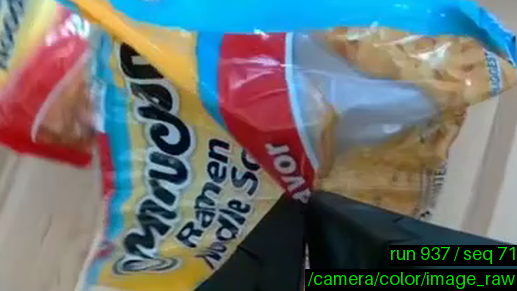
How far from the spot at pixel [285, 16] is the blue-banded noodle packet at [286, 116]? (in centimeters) 2.3
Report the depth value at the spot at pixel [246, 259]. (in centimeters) 7.0
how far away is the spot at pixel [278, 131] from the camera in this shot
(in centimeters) 9.7
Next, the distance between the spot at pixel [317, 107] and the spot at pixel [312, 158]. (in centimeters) 1.2
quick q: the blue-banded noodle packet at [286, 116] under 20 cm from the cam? yes
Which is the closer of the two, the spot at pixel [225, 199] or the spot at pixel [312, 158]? spot at pixel [312, 158]
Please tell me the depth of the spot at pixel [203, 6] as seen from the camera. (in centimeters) 10.1
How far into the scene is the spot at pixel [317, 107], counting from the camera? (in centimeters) 9.7
